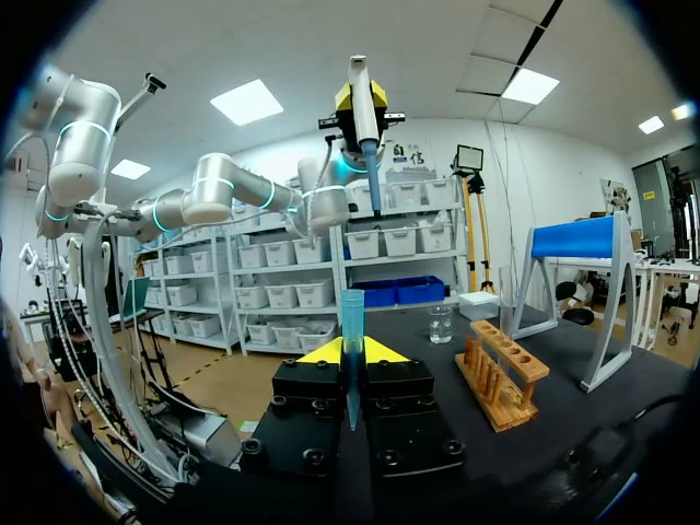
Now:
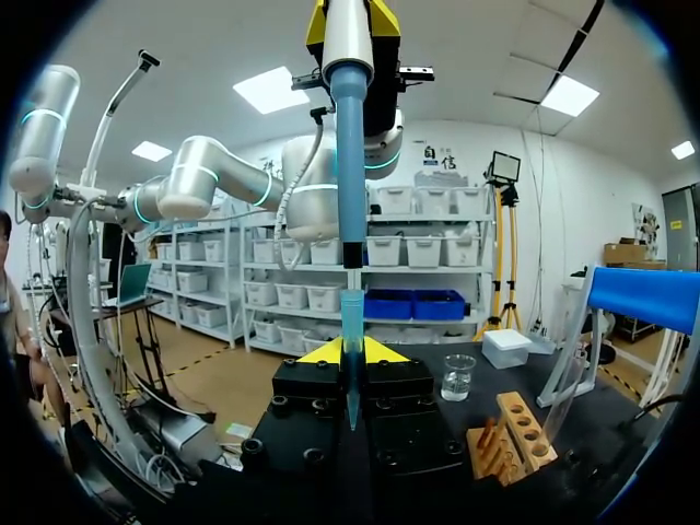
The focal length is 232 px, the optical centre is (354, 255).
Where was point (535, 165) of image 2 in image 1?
[499, 153]
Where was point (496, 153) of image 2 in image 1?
[459, 146]
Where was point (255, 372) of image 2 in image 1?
[254, 374]
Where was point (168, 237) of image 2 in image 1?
[154, 254]
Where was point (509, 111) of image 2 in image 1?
[471, 104]
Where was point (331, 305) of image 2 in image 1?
[321, 301]
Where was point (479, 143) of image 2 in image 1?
[444, 137]
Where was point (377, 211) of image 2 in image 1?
[355, 209]
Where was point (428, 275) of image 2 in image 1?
[406, 262]
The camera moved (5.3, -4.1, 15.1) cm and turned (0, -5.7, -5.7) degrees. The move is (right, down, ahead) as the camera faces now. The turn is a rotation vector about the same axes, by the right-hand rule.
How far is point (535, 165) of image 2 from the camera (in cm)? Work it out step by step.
Same point in image 1: (499, 153)
Lens distortion: too large to triangulate
Estimated depth: about 198.3 cm
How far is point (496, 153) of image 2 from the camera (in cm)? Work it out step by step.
Same point in image 1: (459, 146)
Lens distortion: too large to triangulate
Estimated depth: about 135.4 cm
